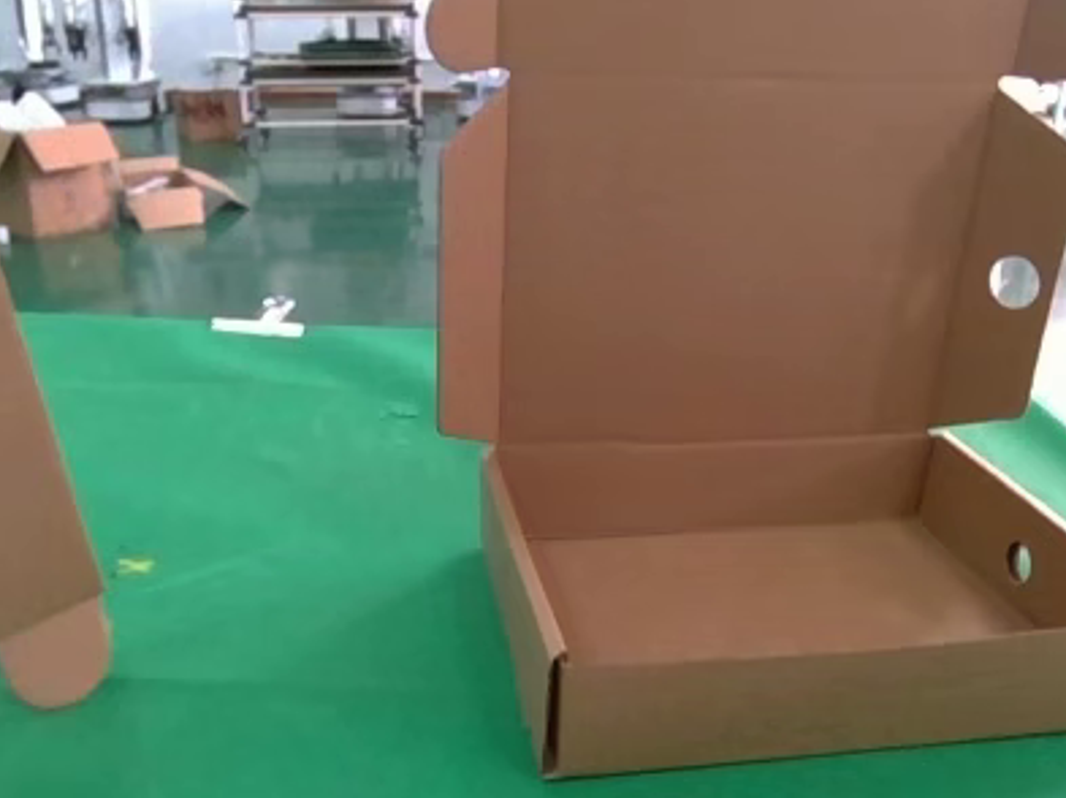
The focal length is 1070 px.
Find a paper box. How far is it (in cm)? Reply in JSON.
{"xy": [42, 175], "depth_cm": 305.1}
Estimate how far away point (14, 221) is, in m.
3.093
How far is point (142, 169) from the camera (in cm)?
343.4
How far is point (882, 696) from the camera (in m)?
0.382
